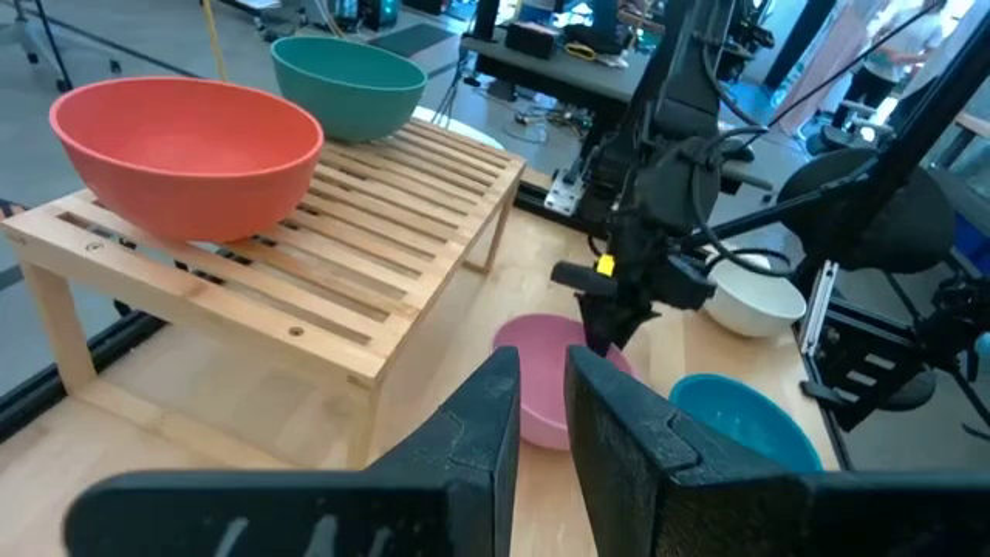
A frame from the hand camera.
Vertically in the frame, which direction is the pink plastic bowl at pixel (542, 333) from the red bowl at pixel (194, 149): down or up? Down
For the pink plastic bowl at pixel (542, 333) to end up at the red bowl at pixel (194, 149), does it shift right or left? Left
Would advancing the gripper 400 millimeters along its pointing direction carry the fingertips beyond the point level with the red bowl at pixel (194, 149)? Answer yes or no. Yes
